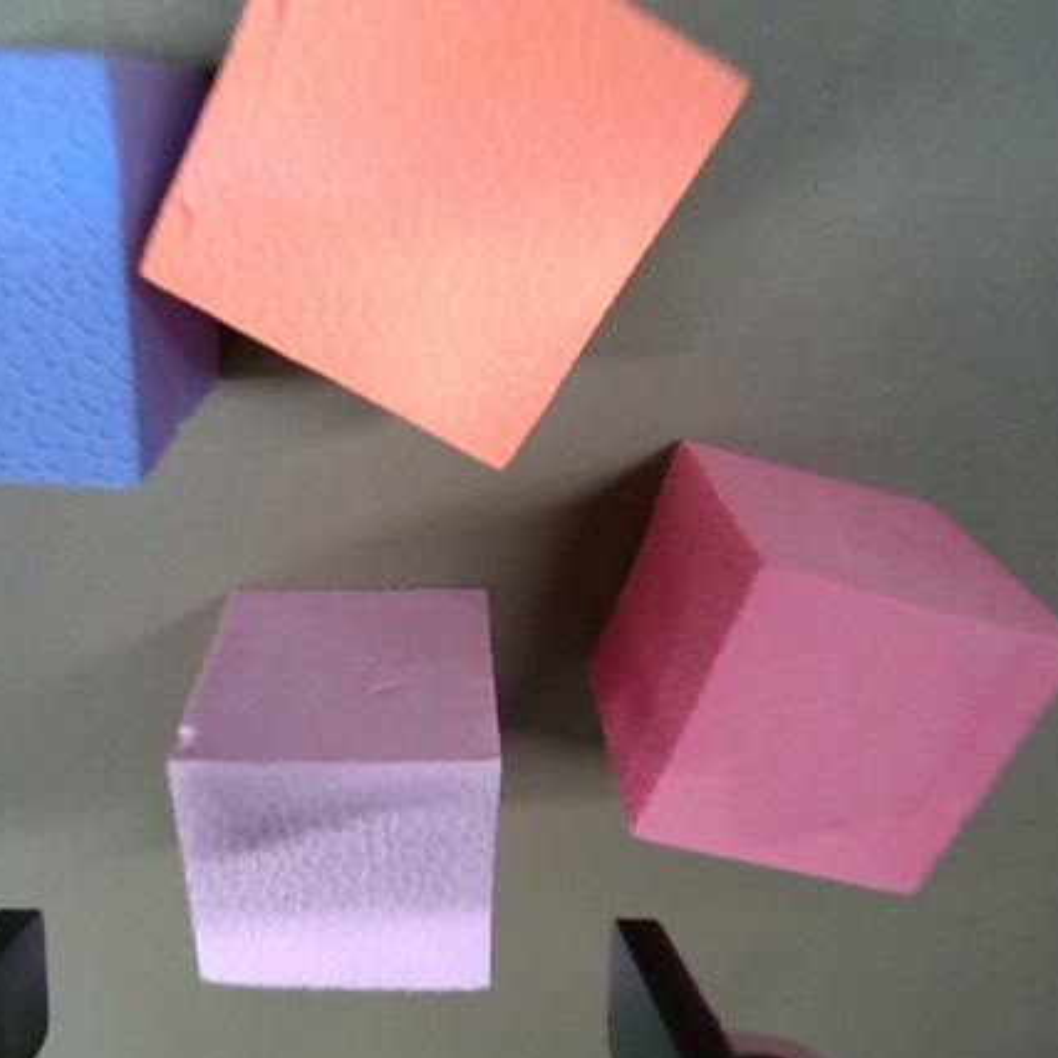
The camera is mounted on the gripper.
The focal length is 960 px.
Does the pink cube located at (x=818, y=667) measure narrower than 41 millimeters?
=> No.
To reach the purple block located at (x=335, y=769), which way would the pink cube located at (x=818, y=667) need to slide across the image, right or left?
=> Left.
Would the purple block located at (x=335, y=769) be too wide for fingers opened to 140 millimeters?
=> No.
